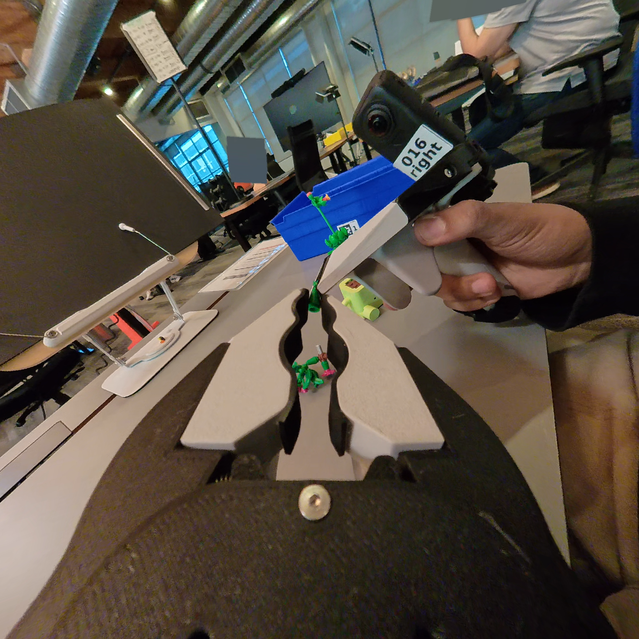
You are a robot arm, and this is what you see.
(1) Is the grey table at 449,363 less than 10 cm from the camera? (Y/N)
Solution: N
(2) What's the depth to the blue bin at 345,211? Give it in centimetres. Roughly is fine.
Solution: 49 cm
(3) Does the lime block at 359,301 or the stand at 114,300 sit farther from the camera?
Solution: the stand
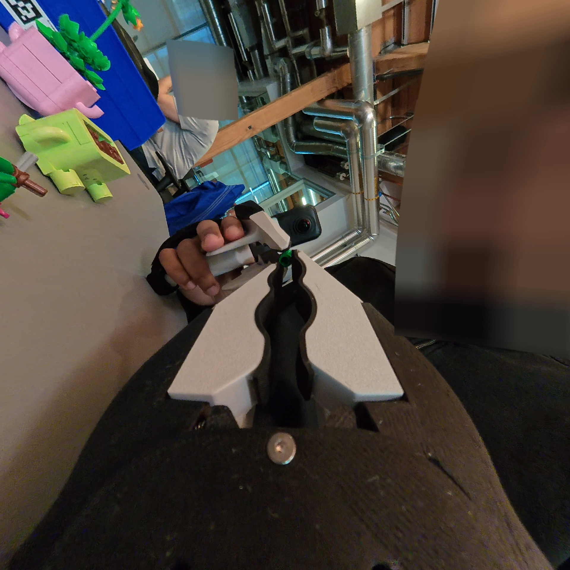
(4) Is the lime-green toy block at 74,154 less than 8 cm from the camera? (Y/N)
Solution: N
(5) What's the depth to the spot at pixel 1,194? Give it in centimetres. Roughly is fine.
Solution: 11 cm
(6) Does the spot at pixel 88,445 or the spot at pixel 362,217 sit farther from the camera?
Solution: the spot at pixel 362,217
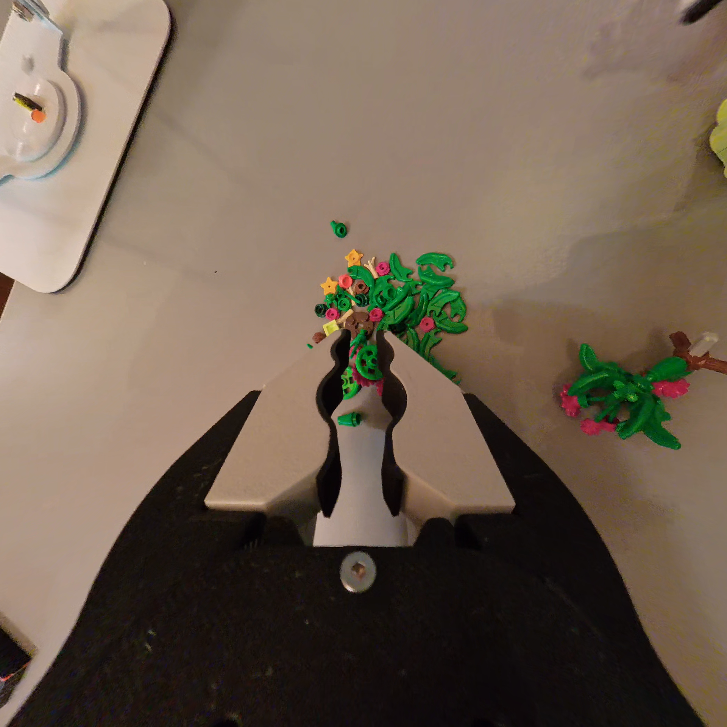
(7) Is the white flat stand at 78,138 less than 55 cm from the camera? (Y/N)
Solution: Y
(8) What's the depth to the loose green stud at 338,229? Give it in centimetres. Roughly is fine.
Solution: 17 cm
(9) Does the spot at pixel 620,535 or the spot at pixel 540,8 sit farther from the camera?
Solution: the spot at pixel 540,8
